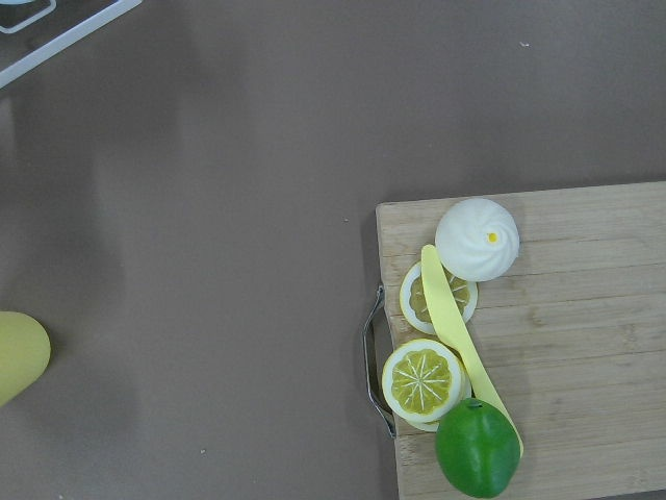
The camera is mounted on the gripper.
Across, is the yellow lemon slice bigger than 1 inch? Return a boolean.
true
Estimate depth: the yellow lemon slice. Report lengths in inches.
approx. 13.5 inches
